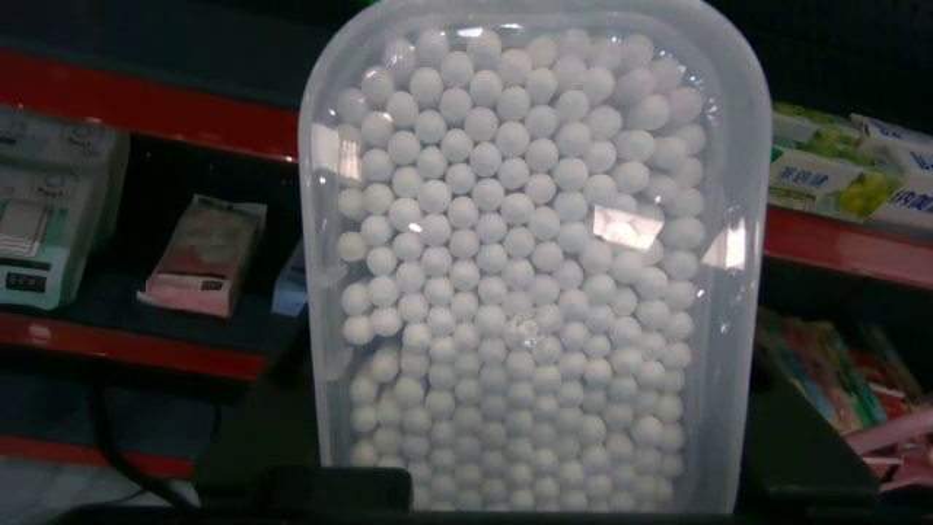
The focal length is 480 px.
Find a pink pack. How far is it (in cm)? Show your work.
Pixel: (203, 255)
Edges: (170, 240), (246, 269)
Size in the image = sqrt((246 - 170)**2 + (269 - 240)**2) = 81 px
Physical size ~ 12.4 cm
Distance = focal length * physical size / size in the image = 480 * 12.4 / 81 = 73.5 cm
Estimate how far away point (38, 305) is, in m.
0.63
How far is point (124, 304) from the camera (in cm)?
67.0
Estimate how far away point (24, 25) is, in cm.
34.6
